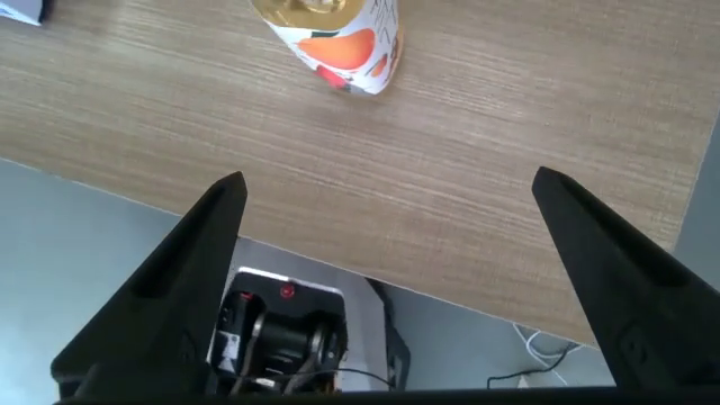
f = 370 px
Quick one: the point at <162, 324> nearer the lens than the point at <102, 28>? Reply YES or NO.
YES

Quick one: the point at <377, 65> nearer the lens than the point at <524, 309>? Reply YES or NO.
YES

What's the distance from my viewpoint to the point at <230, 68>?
approx. 31 cm

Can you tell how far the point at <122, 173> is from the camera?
approx. 32 cm

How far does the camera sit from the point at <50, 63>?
approx. 34 cm

